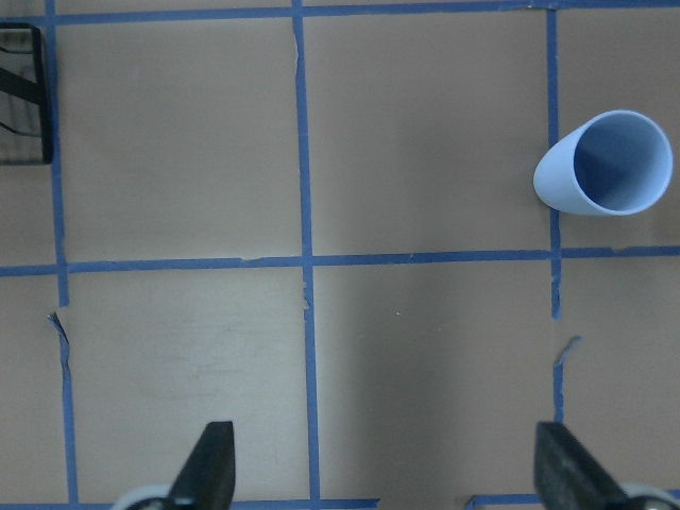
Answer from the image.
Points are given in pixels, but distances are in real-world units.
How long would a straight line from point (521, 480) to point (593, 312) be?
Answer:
roughly 17.8 centimetres
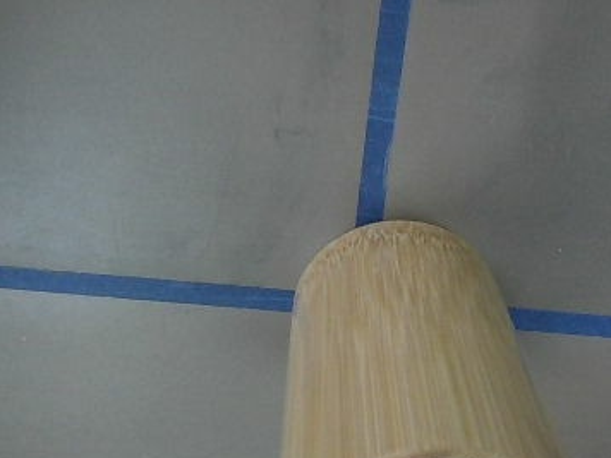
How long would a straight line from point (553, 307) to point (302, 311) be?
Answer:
roughly 10.2 centimetres
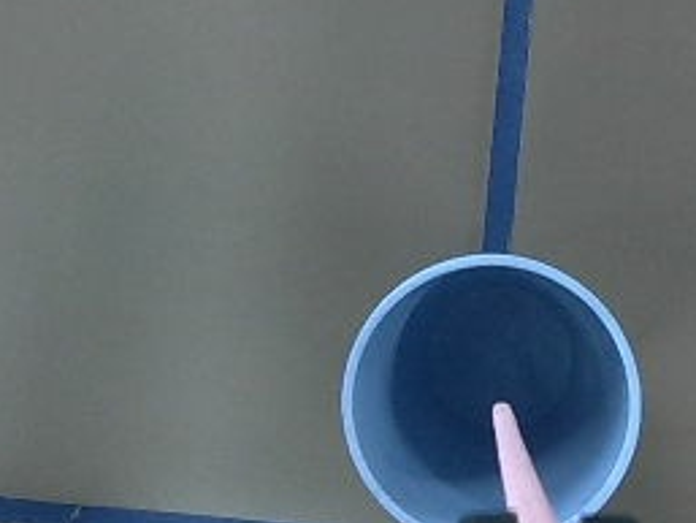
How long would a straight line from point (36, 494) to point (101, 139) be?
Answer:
roughly 12.7 centimetres
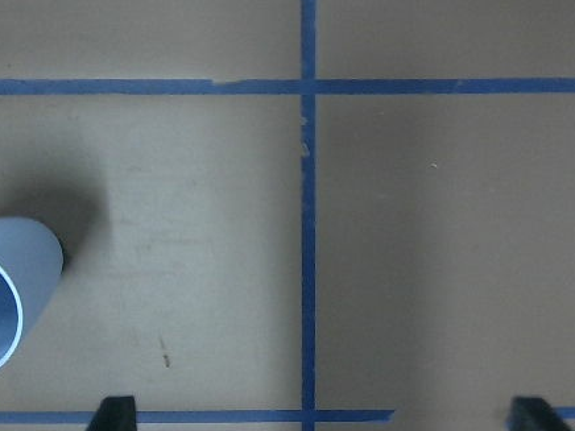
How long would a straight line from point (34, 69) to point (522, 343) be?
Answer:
roughly 39.0 centimetres
